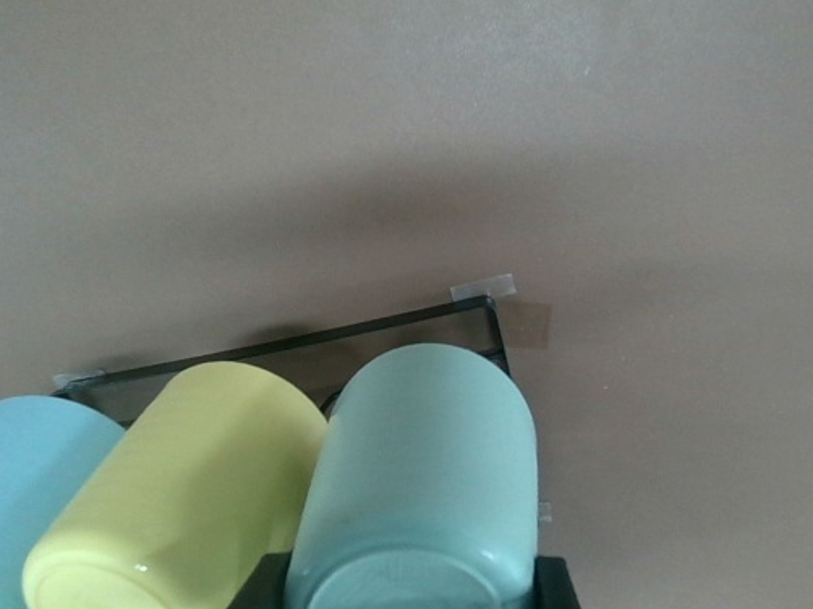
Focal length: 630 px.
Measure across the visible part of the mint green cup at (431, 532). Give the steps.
Actual size ≈ 5.4 cm
Endpoints: (300, 525), (536, 538)
Size in pixels = √((536 - 300)² + (538 - 525)²) = 236 px
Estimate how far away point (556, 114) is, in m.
0.27
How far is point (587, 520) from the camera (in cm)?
35.2
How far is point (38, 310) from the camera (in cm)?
30.5
